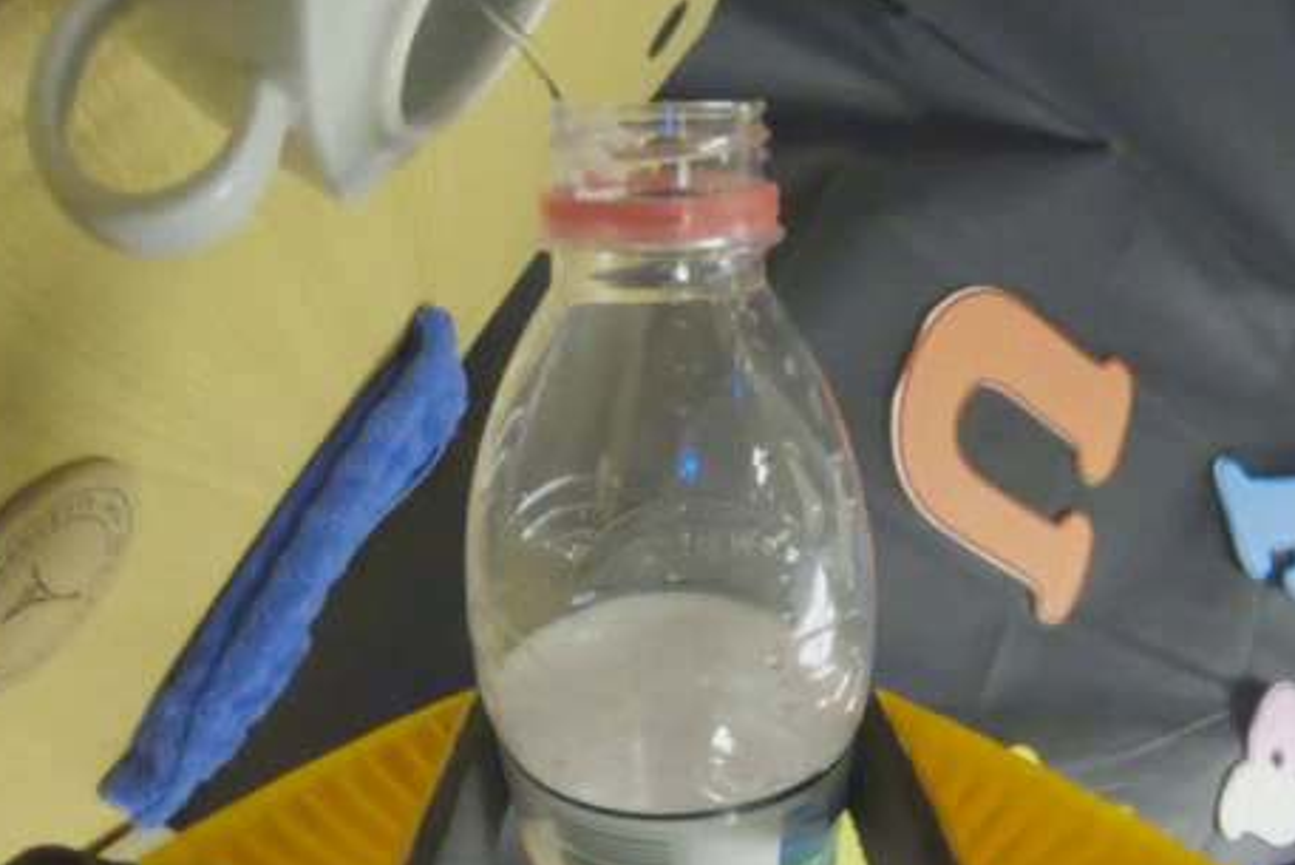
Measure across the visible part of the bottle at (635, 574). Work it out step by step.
Real size ≈ 5.4 cm
Edges: (468, 574), (871, 574)
Apparent size = 871 - 468 = 403 px
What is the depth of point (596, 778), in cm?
10.8
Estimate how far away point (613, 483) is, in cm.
10.9
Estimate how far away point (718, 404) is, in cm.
11.1
